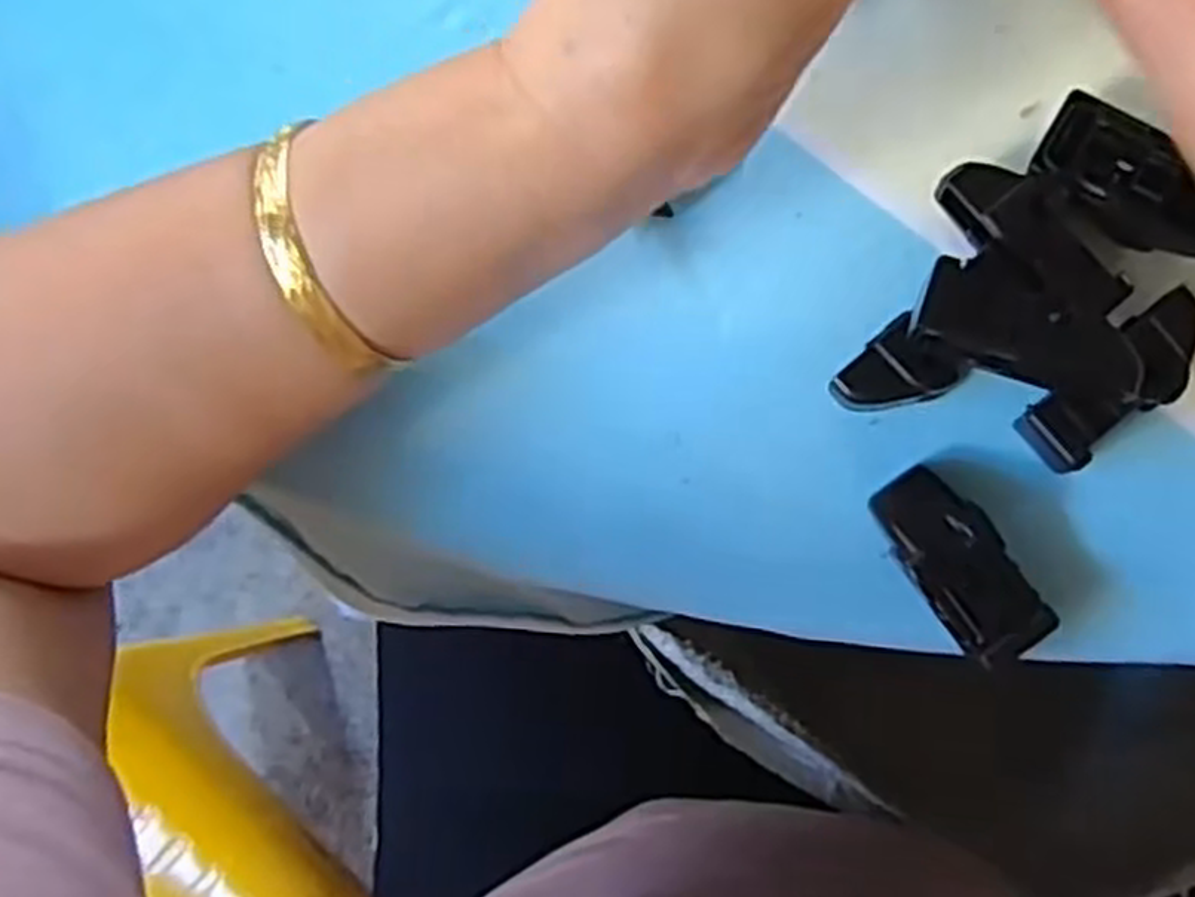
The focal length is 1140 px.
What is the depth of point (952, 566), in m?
0.26
